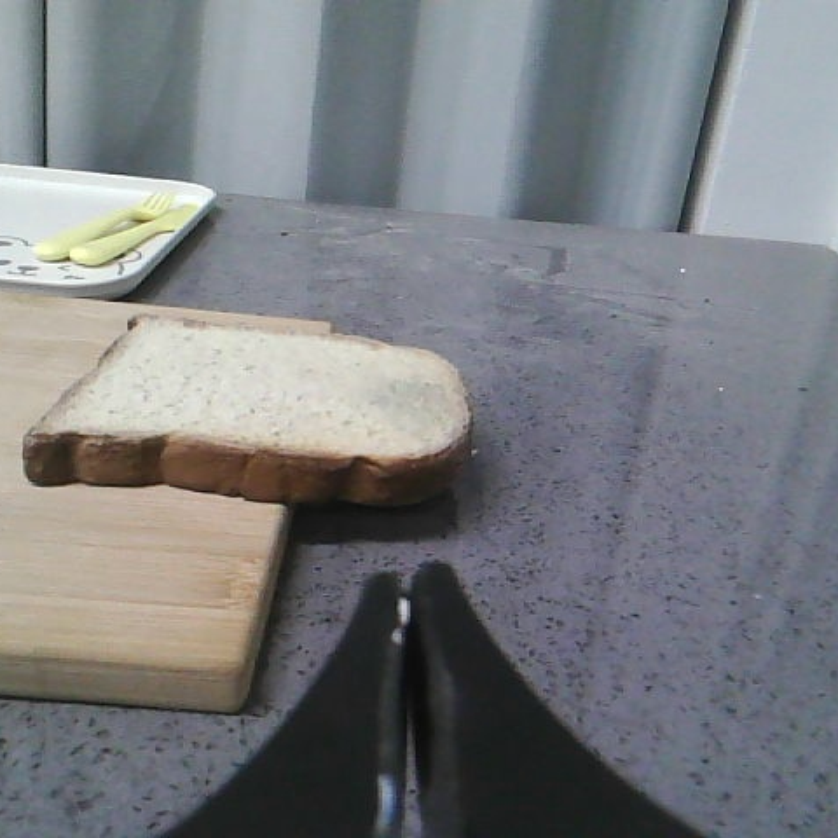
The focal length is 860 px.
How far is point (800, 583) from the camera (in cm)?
28.5
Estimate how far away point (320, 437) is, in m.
0.278
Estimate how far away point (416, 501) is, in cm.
28.5
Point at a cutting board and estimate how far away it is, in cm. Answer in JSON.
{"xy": [6, 585], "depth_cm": 22.4}
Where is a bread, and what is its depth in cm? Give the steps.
Pixel: (285, 418)
Edge pixels: (61, 398), (469, 427)
Apparent size = √((469 − 61)² + (427 − 398)²) = 409 px
Physical size ≈ 13.6 cm
Distance from the camera = focal length × physical size ÷ apparent size = 860 × 13.6 ÷ 409 = 28.6 cm
